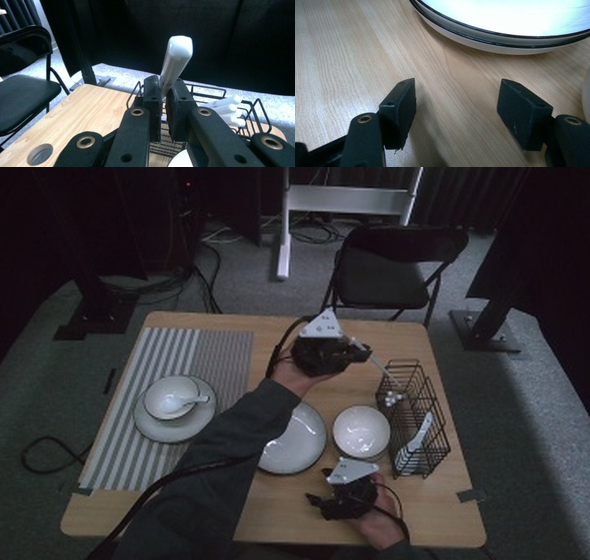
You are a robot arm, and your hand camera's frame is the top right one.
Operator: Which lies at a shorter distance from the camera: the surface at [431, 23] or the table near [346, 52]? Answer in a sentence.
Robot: The surface at [431, 23] sits closer.
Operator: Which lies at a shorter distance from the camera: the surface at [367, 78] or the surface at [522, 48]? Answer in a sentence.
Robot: The surface at [522, 48] sits closer.
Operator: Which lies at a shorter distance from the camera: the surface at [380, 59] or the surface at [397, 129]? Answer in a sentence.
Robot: The surface at [397, 129] sits closer.
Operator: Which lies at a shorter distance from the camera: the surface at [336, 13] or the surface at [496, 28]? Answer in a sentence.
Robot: The surface at [496, 28] sits closer.
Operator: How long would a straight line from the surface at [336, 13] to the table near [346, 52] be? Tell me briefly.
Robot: Around 61 millimetres, point to point.
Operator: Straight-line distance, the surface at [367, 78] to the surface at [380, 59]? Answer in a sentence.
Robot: My estimate is 20 millimetres.
